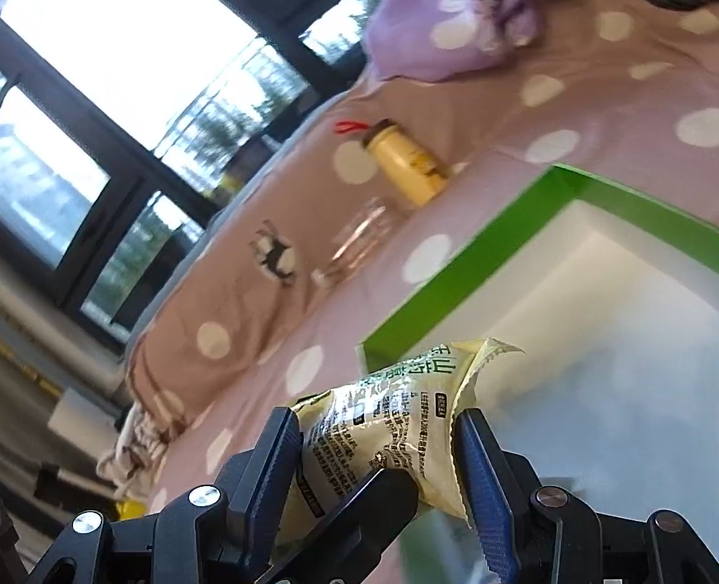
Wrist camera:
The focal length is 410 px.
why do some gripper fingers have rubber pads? Rubber pads add friction so objects don't slip out of the grip.
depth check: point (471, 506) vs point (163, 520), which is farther In this photo, of point (471, 506) and point (163, 520), the more distant one is point (471, 506).
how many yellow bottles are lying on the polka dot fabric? There is one yellow bottle on the fabric.
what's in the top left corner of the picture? a dark-framed window
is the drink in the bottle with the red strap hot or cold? can't tell from a photo
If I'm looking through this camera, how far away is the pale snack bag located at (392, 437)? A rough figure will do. The pale snack bag located at (392, 437) is at a depth of 4 inches.
